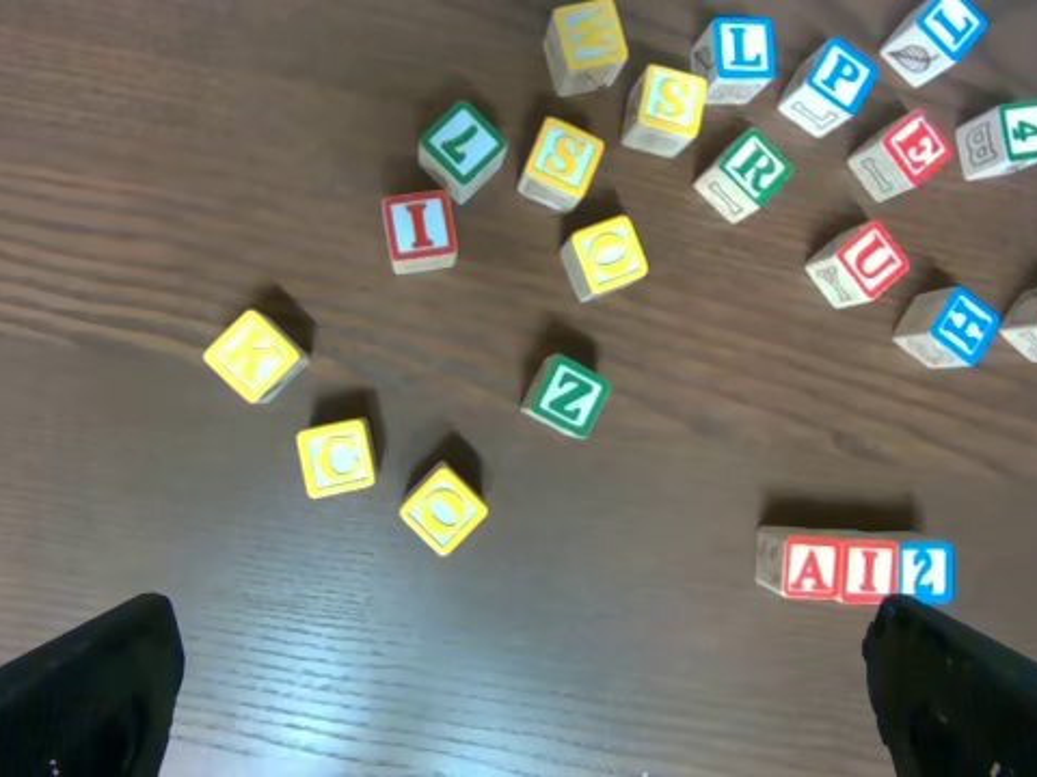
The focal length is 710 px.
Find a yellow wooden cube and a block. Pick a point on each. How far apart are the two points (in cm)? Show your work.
Yellow wooden cube: at (441, 510), depth ≈ 31.4 cm
Block: at (256, 357), depth ≈ 30.4 cm
Offset in the image plane ≈ 10.5 cm
Depth offset = 31.4 − 30.4 = 1.0 cm
Distance = √(offset in the image plane² + depth offset²) = √(10.5² + 1.0²) = 10.5 cm
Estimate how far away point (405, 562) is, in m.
0.34
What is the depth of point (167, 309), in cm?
32.9
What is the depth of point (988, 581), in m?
0.38
